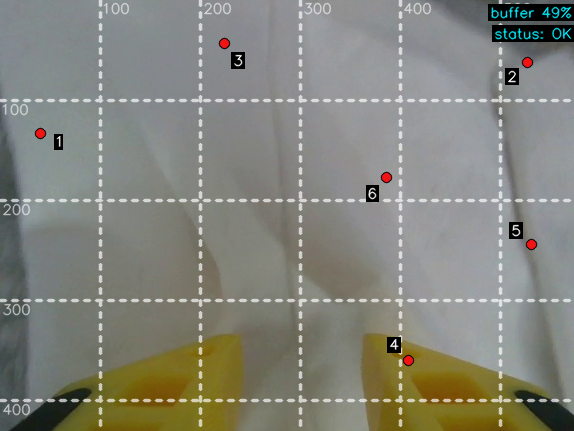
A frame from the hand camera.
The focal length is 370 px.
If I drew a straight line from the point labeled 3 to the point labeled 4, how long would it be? 9.9 centimetres
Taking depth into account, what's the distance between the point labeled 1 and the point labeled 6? 10.1 centimetres
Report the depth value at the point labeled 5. 13.9 centimetres
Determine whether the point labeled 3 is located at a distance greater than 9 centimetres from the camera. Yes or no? yes
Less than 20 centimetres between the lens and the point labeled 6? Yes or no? yes
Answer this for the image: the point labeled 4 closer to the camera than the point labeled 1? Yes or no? yes
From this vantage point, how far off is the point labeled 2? 14.7 centimetres
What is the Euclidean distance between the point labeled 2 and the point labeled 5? 7.4 centimetres
